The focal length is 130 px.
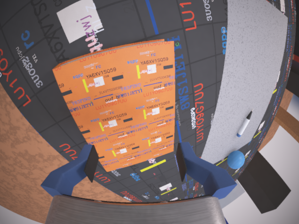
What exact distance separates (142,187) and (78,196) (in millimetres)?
1848

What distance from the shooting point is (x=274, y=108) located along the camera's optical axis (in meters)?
0.385

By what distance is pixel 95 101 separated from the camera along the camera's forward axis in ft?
0.412

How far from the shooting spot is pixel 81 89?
11.4 centimetres

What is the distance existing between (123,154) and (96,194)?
192.1cm

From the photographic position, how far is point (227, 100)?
231 millimetres

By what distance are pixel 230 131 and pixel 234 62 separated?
0.200m

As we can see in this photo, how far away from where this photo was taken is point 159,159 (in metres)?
0.263

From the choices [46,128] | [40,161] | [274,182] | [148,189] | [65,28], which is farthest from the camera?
[274,182]

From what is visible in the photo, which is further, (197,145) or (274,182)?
(274,182)

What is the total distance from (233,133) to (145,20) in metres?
0.355

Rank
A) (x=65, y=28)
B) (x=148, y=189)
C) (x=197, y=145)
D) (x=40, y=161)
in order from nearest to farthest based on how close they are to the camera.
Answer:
1. (x=65, y=28)
2. (x=197, y=145)
3. (x=148, y=189)
4. (x=40, y=161)

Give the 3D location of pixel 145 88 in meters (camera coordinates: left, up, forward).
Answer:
(0.005, 0.024, 0.136)

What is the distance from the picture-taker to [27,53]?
0.294 ft

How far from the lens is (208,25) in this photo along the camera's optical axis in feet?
0.451

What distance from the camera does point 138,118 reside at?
15.5cm

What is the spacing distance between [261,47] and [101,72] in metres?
0.300

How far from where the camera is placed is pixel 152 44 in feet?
0.369

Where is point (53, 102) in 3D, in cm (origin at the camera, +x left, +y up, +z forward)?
(11.3, 1.2, 13.1)

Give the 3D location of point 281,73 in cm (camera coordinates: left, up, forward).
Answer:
(-42.7, 12.4, 27.2)

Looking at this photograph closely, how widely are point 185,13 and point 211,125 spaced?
21.4cm

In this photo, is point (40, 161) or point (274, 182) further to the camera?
point (274, 182)
